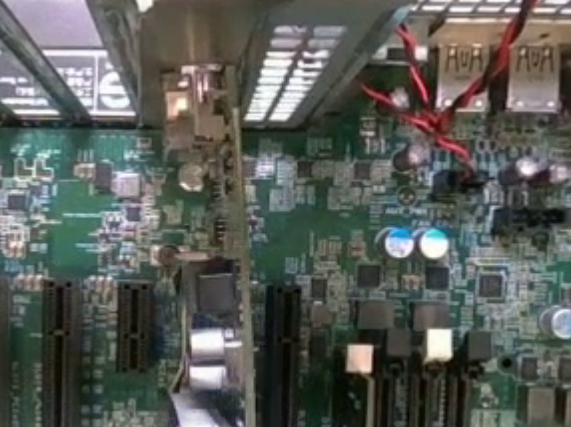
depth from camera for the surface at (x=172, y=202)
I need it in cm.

21.7 cm.

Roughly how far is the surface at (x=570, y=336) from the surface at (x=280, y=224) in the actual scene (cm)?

8.2 cm.

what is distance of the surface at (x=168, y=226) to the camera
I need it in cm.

21.7 cm.

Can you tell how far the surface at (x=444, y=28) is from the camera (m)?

0.200 m.

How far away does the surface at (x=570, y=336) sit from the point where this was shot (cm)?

22.0 cm.

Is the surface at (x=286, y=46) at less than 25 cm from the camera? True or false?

True.

